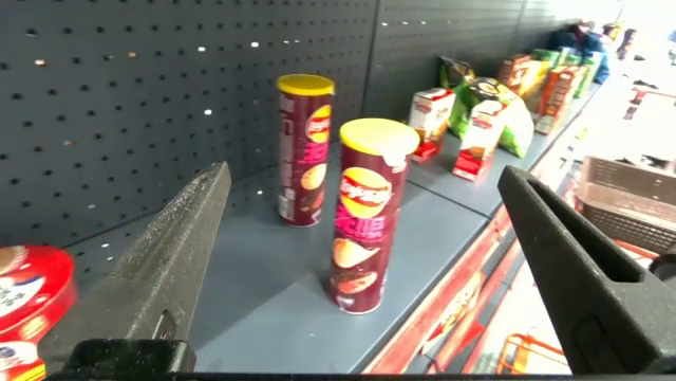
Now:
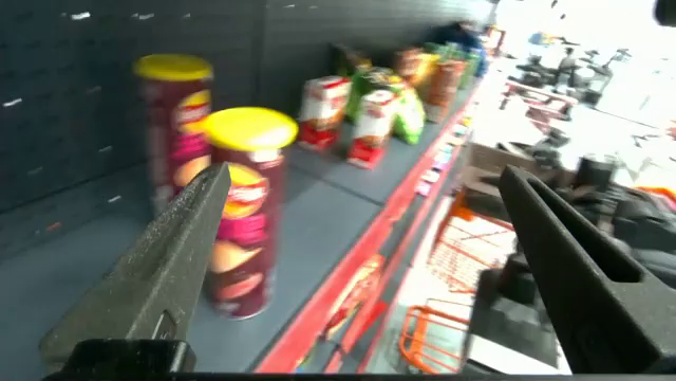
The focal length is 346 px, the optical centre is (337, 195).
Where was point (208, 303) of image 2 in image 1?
[327, 296]
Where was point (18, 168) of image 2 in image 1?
[183, 170]
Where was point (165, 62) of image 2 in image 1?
[296, 81]
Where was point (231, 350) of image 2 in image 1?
[348, 341]
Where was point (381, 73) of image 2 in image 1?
[486, 84]
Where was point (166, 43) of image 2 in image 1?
[294, 64]
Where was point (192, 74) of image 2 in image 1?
[322, 90]
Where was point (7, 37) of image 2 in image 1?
[187, 67]
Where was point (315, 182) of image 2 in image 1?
[422, 191]
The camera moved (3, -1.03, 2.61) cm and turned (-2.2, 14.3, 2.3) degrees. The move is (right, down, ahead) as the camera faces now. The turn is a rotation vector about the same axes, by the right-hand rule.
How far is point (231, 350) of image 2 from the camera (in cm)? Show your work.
In image 1: (348, 341)
Lens distortion: small
With the camera's turn undone = (348, 341) rotated by (2.2, -14.3, -2.3) degrees = (267, 330)
Disparity in x = 267 - 231 = 36 px
Pixels from centre = 267 - 337 = -70 px
Depth = (focal length * move right - pixels from centre * move ahead) / disparity = (346 * 3 - (-70) * 2.61) / 36 = (1038 - (-182.7)) / 36 = 1220.7 / 36 = 33.9 cm
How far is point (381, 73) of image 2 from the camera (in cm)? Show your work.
In image 1: (486, 84)
Lens distortion: small
With the camera's turn undone = (486, 84) rotated by (2.2, -14.3, -2.3) degrees = (389, 73)
Disparity in x = 389 - 381 = 8 px, too small to triangulate
Estimated depth: about 91.1 cm
